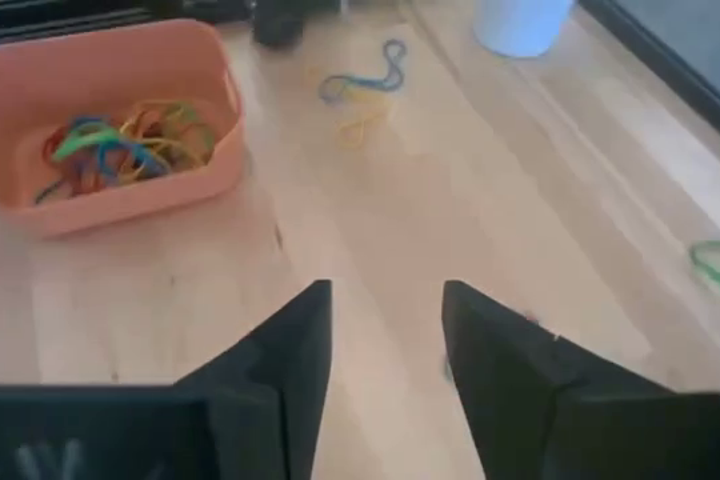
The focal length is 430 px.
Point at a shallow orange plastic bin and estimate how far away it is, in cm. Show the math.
Position in the image: (15, 88)
Edges: (68, 36), (95, 224)
Size in the image = sqrt((95 - 68)^2 + (224 - 36)^2) = 190 px
Actual size ≈ 15.2 cm
Distance from the camera = focal length * actual size / size in the image = 430 * 15.2 / 190 = 34.4 cm
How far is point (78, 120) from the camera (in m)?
0.39
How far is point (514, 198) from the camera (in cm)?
39.5
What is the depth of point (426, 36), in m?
0.51
